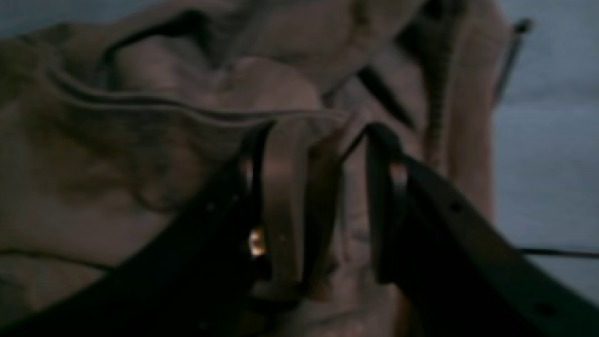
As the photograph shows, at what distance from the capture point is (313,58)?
0.521ft

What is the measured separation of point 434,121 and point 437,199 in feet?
0.286

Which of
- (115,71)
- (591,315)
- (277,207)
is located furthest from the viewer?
(115,71)

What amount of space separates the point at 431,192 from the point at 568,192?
0.119m

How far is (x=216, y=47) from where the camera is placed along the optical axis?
0.165 m

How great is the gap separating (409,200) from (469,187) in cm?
8.5

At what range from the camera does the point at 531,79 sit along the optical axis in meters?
0.156

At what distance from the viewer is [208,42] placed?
163 mm

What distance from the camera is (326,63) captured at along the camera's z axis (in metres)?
0.156

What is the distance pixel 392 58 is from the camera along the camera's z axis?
0.156 metres

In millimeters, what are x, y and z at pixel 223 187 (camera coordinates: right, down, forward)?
(-17, 4, 88)

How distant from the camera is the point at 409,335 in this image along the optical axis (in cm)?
16.3

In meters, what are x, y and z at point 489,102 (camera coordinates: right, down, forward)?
(0.080, -0.028, 0.149)

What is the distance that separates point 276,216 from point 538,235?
0.444 feet

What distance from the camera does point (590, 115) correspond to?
0.500ft

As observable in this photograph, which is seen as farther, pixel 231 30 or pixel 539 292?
pixel 231 30

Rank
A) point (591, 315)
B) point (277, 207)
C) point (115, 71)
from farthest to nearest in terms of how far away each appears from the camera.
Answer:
1. point (115, 71)
2. point (277, 207)
3. point (591, 315)

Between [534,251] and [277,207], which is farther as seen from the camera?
[534,251]

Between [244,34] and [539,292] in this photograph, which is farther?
[244,34]

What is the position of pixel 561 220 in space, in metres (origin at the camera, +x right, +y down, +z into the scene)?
(0.119, 0.024, 0.158)

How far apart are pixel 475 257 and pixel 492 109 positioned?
0.357 ft

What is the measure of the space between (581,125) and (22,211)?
239mm

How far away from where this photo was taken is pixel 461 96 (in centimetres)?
15.0
